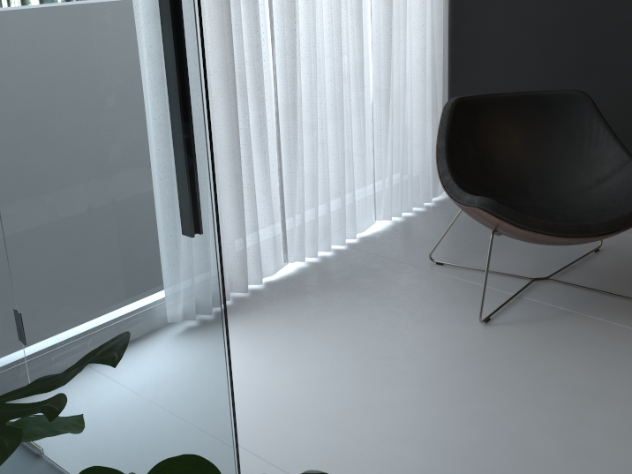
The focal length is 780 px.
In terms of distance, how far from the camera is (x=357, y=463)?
212cm

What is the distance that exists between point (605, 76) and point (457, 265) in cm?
107

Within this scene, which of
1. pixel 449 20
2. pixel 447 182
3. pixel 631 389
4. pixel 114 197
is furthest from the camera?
pixel 449 20

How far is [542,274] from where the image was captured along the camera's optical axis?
3155mm

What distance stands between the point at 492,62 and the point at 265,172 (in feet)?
4.53

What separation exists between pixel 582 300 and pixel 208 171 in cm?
201

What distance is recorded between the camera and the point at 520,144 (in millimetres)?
3205

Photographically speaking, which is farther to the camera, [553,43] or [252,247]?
[553,43]

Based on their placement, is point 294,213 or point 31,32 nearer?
point 31,32

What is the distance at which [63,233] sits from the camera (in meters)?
1.15

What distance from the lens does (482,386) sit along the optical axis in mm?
2433

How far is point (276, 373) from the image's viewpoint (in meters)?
2.55

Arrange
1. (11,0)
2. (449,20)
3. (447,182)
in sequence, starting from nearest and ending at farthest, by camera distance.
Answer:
(11,0) → (447,182) → (449,20)

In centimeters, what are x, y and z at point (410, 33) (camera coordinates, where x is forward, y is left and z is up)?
(356, -44, 94)

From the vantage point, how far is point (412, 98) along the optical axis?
12.2 feet

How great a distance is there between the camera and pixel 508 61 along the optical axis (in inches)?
144

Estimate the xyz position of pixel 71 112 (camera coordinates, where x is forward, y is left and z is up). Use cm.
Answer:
(112, 35, 18)

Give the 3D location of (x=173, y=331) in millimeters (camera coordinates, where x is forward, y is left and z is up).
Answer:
(1360, 246, -162)

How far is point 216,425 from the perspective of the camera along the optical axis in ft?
4.90

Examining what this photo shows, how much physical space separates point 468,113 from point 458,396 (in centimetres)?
125

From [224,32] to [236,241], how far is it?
80cm

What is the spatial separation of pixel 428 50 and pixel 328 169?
0.87m

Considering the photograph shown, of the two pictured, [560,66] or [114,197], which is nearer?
[114,197]
